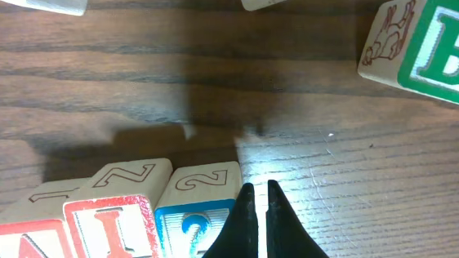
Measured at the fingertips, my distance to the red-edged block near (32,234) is 3.0 in.
